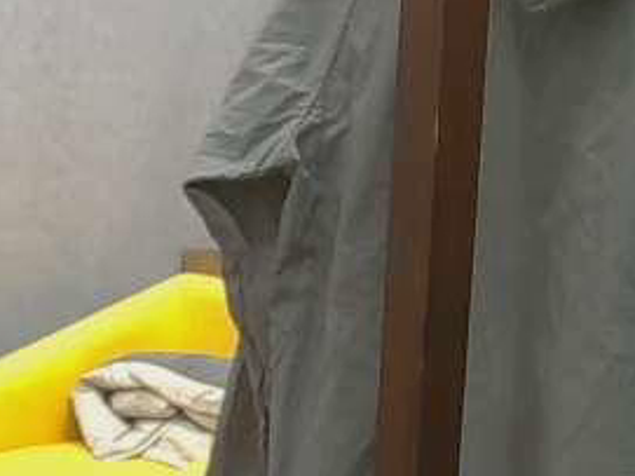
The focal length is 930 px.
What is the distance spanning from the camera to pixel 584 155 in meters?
0.52

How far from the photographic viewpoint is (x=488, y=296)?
0.58m

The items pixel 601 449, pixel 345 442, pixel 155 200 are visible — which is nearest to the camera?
pixel 601 449

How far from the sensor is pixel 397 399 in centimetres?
53.6

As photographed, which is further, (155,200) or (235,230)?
(155,200)

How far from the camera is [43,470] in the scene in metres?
1.71

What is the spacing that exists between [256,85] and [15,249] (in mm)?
1651

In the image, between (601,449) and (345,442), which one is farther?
(345,442)

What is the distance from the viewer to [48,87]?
222.1 cm

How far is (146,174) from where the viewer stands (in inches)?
96.63

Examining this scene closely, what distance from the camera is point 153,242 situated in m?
2.49

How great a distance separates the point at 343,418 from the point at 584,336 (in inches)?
8.11

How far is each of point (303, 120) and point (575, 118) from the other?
0.22 meters

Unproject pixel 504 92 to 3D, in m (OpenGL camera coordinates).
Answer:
(0.116, 0.090, -0.572)

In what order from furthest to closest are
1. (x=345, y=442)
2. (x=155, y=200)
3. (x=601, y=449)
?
(x=155, y=200) > (x=345, y=442) > (x=601, y=449)

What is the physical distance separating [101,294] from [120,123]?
1.436 feet

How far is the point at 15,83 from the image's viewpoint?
2160 millimetres

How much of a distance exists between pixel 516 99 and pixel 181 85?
202.3cm

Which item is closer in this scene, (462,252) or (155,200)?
(462,252)

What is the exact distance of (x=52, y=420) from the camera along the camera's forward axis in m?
1.89

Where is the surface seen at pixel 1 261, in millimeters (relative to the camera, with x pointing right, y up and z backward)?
(-733, -56, -2170)

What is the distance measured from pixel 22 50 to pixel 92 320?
2.139 feet

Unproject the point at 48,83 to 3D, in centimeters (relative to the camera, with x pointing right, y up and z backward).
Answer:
(-63.3, 36.3, -222.0)
